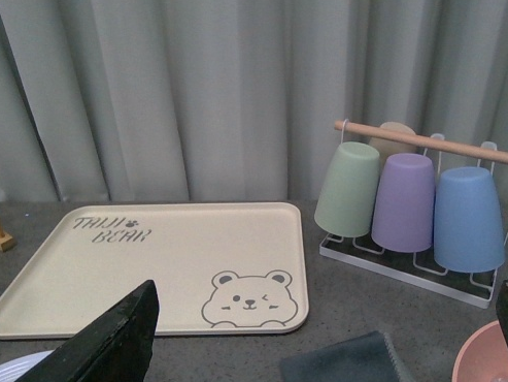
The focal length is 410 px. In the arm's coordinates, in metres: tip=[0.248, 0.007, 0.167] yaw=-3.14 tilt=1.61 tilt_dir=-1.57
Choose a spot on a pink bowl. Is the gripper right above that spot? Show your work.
Pink bowl: at (471, 380)
Going straight down, the gripper lands: below the image
Error right in the image ≈ 0.141 m
Error up in the image ≈ 0.157 m
Image right, in the arm's axes = (cos(yaw), sin(yaw)) = (cos(-3.14), sin(-3.14)) = (-1.000, -0.002)
Image up, in the arm's axes = (-sin(yaw), cos(yaw)) = (0.002, -1.000)
Move = error right * image right + error up * image up = 0.141 * (-1.000, -0.002) + 0.157 * (0.002, -1.000) = (-0.141, -0.157) m
New position = tip + move = (0.248, 0.007) + (-0.141, -0.157) = (0.107, -0.150) m
Distance to move = sqrt((-0.141)^2 + (-0.157)^2) = 0.211 m
Lined up (within 0.02 m)? 0.211 >= 0.02, so no
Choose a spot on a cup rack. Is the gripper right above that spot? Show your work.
Cup rack: at (455, 145)
Going straight down, the gripper lands: below the image
Error right in the image ≈ 0.191 m
Error up in the image ≈ 0.389 m
Image right, in the arm's axes = (cos(yaw), sin(yaw)) = (cos(-3.14), sin(-3.14)) = (-1.000, -0.002)
Image up, in the arm's axes = (-sin(yaw), cos(yaw)) = (0.002, -1.000)
Move = error right * image right + error up * image up = 0.191 * (-1.000, -0.002) + 0.389 * (0.002, -1.000) = (-0.190, -0.389) m
New position = tip + move = (0.248, 0.007) + (-0.190, -0.389) = (0.058, -0.382) m
Distance to move = sqrt((-0.190)^2 + (-0.389)^2) = 0.433 m
Lined up (within 0.02 m)? 0.433 >= 0.02, so no
